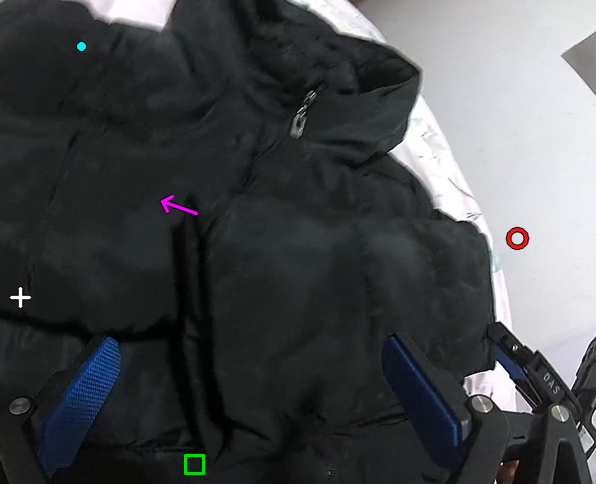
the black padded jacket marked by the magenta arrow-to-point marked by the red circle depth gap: 0.916 m
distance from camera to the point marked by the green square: 0.112 m
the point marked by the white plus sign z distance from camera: 0.084 m
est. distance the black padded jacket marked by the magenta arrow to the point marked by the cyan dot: 0.090 m
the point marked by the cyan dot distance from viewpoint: 0.107 m
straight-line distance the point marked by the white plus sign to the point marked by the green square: 0.101 m
